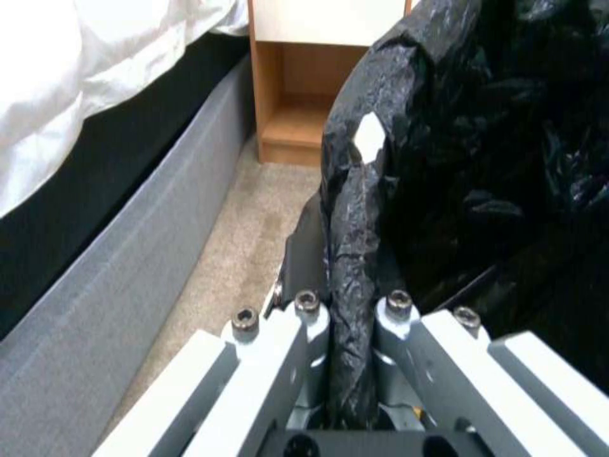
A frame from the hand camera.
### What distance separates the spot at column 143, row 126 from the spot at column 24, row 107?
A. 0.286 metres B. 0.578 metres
A

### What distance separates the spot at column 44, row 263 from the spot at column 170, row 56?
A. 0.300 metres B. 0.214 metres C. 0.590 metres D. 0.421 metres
A

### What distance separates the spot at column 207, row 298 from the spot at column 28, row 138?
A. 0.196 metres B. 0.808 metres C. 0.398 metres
C

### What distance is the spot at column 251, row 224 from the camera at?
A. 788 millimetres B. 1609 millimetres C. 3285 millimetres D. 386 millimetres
A

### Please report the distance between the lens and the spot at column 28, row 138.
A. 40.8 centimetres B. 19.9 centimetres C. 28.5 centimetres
C

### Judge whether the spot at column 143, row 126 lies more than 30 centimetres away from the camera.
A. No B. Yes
B

